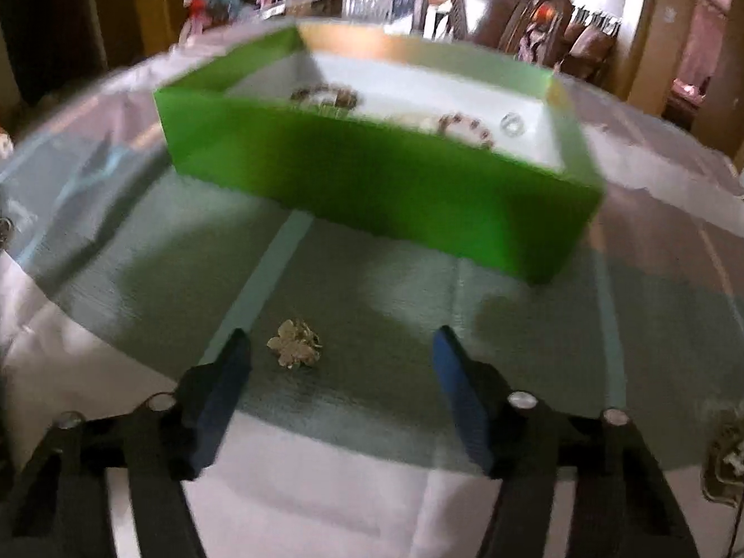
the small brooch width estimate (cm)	2
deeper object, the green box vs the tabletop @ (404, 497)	green box
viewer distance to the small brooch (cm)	14
